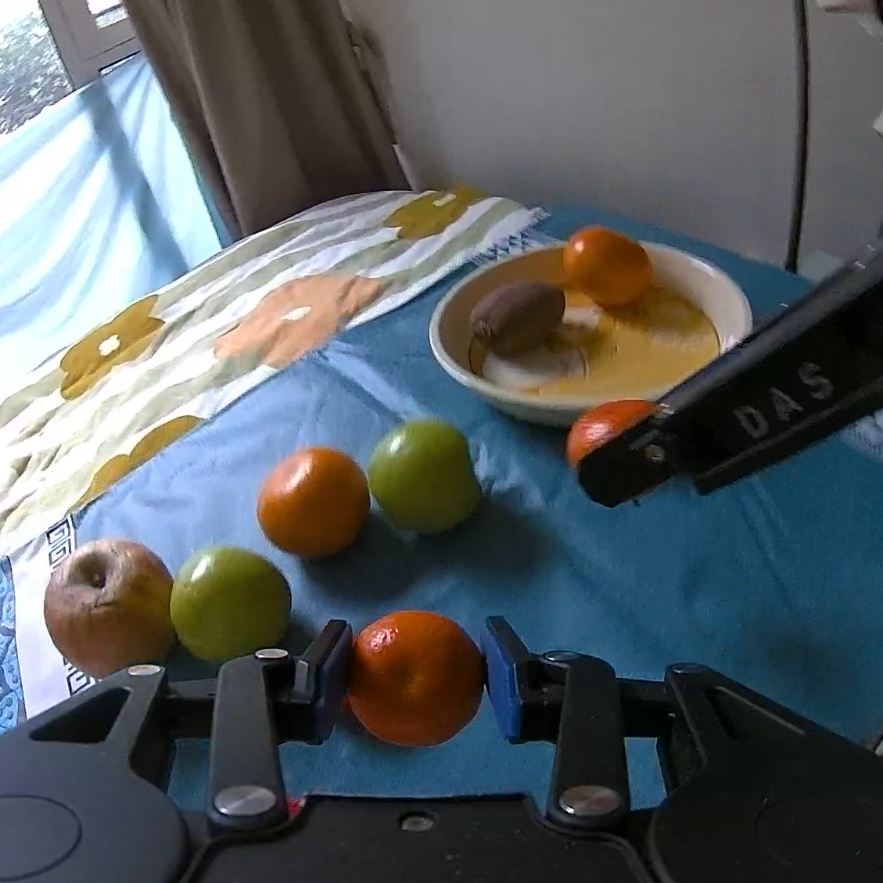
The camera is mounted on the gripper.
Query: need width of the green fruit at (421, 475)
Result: For the green fruit at (421, 475), the width is 1.9 inches.
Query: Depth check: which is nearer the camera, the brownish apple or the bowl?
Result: Checking the brownish apple against the bowl, the one with less depth is the brownish apple.
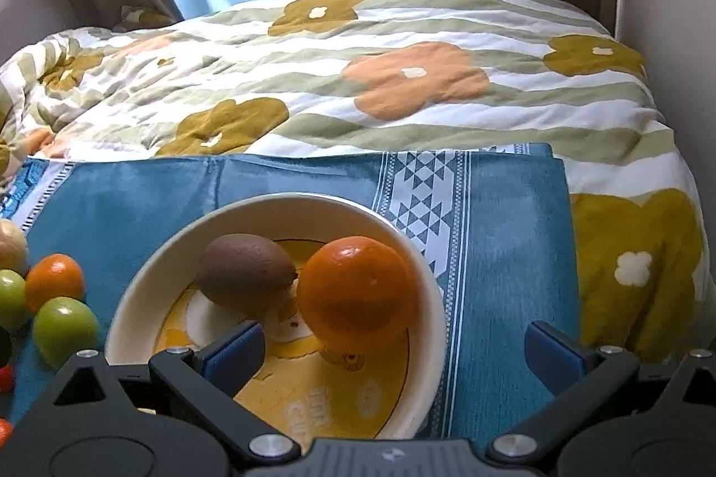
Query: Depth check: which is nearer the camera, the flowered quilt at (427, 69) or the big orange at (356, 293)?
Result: Checking the flowered quilt against the big orange at (356, 293), the one with less depth is the big orange.
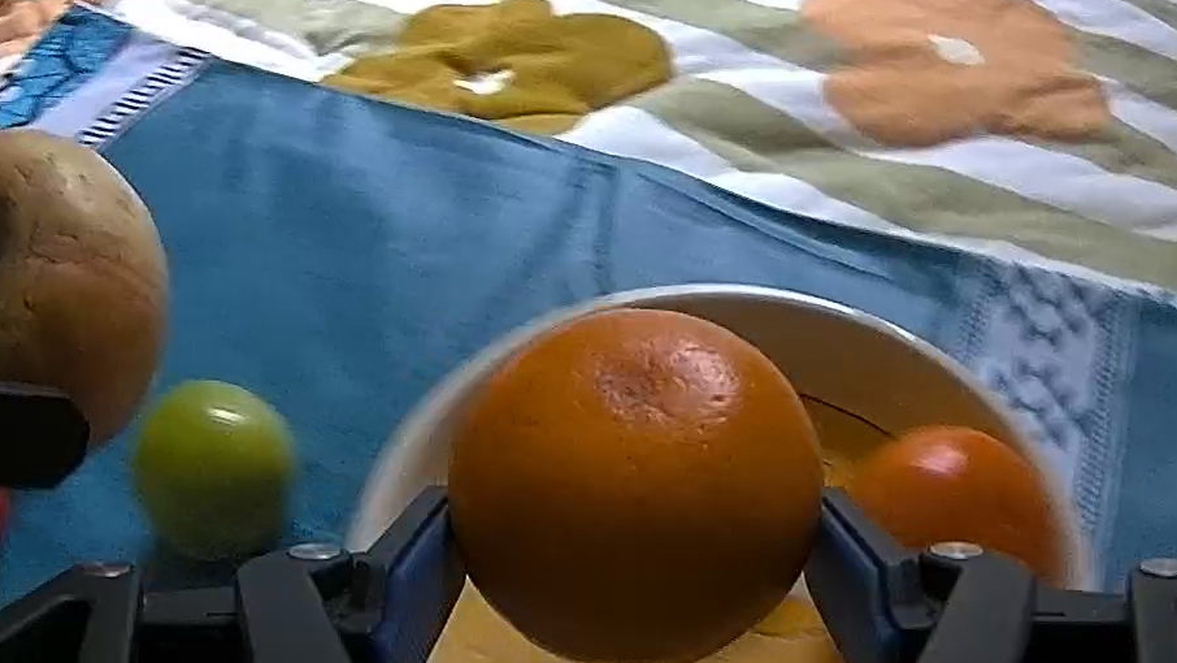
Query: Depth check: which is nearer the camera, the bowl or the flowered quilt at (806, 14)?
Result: Checking the bowl against the flowered quilt, the one with less depth is the bowl.
